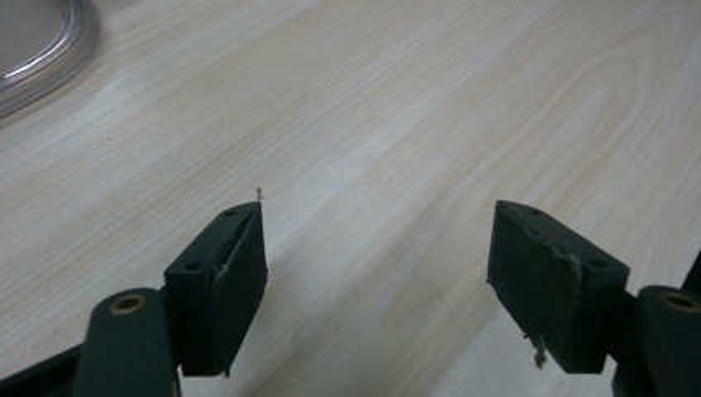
[request] Would you say the spot at (455, 197) or the spot at (672, 148) is farther from the camera?
[A] the spot at (672, 148)
[B] the spot at (455, 197)
[reply] A
[request] How far are the spot at (672, 148) and the spot at (501, 151) from each other?
[A] 8 centimetres
[B] 13 centimetres
[reply] A
[request] Straight-line distance, the spot at (409, 369) to the spot at (516, 189)?
[A] 8 centimetres
[B] 12 centimetres
[C] 5 centimetres
[reply] A
[request] Tell me which of the spot at (68, 30) and the spot at (541, 366) sits nearer to the lens.
[A] the spot at (541, 366)
[B] the spot at (68, 30)
[reply] A
